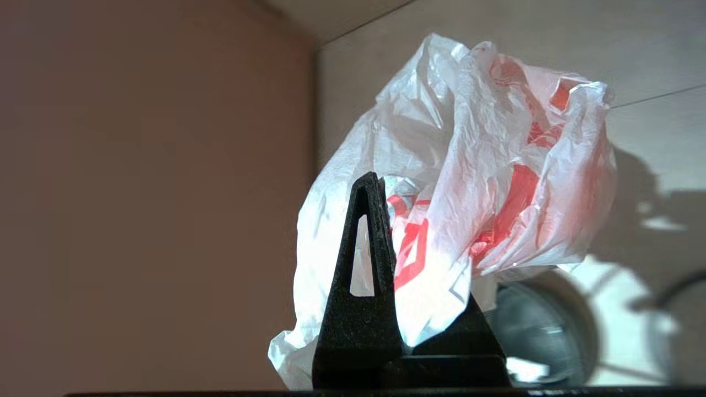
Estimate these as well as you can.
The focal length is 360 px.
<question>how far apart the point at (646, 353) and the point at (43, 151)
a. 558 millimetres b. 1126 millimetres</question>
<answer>b.</answer>
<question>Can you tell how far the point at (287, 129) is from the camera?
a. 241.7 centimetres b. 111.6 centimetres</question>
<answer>b.</answer>
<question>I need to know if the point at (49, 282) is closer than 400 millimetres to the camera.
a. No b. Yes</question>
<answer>a.</answer>
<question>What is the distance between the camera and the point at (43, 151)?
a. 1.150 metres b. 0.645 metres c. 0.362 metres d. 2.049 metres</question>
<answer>b.</answer>
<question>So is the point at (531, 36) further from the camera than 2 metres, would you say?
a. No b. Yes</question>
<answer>a.</answer>
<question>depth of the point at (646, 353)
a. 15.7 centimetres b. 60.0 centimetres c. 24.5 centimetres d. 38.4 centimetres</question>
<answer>b.</answer>
